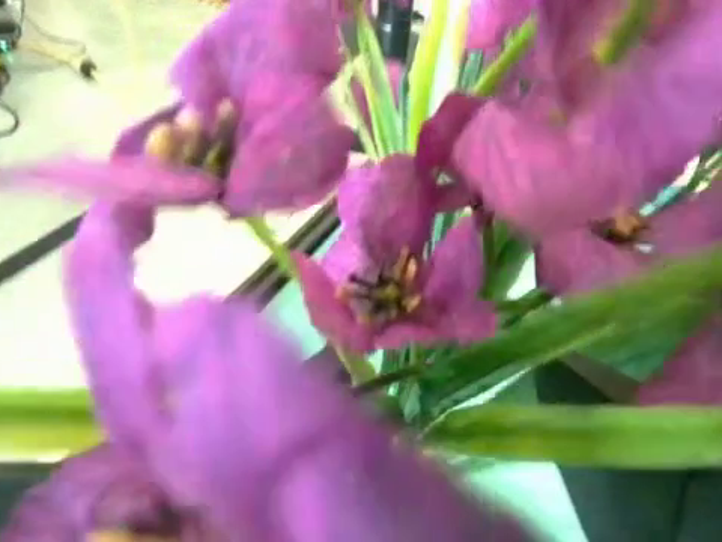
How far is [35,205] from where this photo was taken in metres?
1.761

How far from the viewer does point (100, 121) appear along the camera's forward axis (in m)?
2.123

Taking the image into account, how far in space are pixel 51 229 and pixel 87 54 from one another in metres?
1.227

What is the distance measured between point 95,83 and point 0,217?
90.5cm

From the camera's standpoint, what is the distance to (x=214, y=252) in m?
1.627

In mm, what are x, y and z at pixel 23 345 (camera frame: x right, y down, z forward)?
(-916, 203, 1397)

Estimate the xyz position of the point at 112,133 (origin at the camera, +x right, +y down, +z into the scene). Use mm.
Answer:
(-1010, -562, 2074)

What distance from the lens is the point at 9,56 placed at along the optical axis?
238.6 cm

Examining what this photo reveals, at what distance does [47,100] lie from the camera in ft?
7.180

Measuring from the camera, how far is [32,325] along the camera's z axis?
144.4 centimetres

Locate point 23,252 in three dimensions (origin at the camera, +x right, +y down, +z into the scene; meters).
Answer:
(-1.061, -0.059, 1.622)

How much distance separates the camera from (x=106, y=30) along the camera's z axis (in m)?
2.651

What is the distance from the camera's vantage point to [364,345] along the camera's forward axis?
9.3 cm

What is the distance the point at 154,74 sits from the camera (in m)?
2.414

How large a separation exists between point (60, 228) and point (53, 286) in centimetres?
25.9
